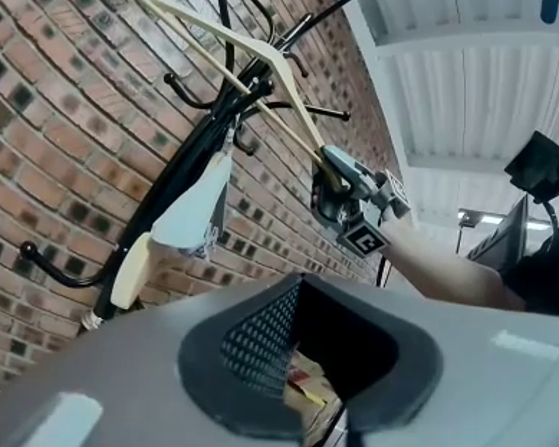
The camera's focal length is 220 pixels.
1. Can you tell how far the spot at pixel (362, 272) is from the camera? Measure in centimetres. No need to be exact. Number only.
171
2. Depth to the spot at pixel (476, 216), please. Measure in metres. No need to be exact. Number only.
0.95
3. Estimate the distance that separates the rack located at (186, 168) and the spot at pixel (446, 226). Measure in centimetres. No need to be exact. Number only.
402
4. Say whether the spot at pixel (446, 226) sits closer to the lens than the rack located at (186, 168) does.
No
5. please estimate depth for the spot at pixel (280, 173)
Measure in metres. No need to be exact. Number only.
0.79
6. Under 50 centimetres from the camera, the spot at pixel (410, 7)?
No
